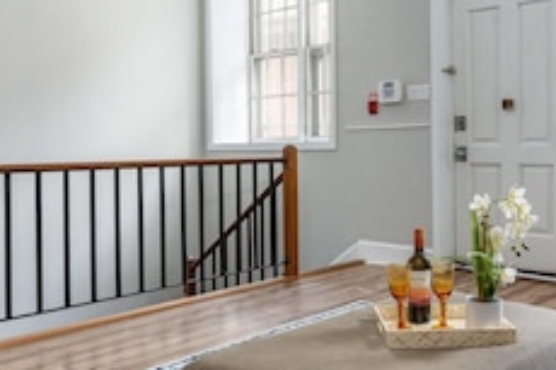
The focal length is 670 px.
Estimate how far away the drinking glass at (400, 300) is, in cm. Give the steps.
Endpoints: (397, 264), (399, 329)
Physical size: about 18.7 cm
Apparent size = sqrt((399 - 397)^2 + (329 - 264)^2) = 65 px
Depth = focal length * physical size / apparent size = 670 * 18.7 / 65 = 192.8 cm
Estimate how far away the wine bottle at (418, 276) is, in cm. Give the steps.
Endpoints: (418, 227), (420, 325)
Physical size: about 27.9 cm
Apparent size = sqrt((420 - 418)^2 + (325 - 227)^2) = 98 px
Depth = focal length * physical size / apparent size = 670 * 27.9 / 98 = 190.7 cm
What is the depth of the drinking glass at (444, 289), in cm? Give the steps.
Endpoints: (443, 259), (443, 327)
Physical size: about 19.9 cm
Apparent size = 327 - 259 = 68 px
Depth = focal length * physical size / apparent size = 670 * 19.9 / 68 = 196.1 cm
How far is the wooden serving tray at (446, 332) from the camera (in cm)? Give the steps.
Endpoints: (376, 326), (516, 326)
Physical size: about 38.4 cm
Apparent size = 516 - 376 = 140 px
Depth = focal length * physical size / apparent size = 670 * 38.4 / 140 = 183.8 cm
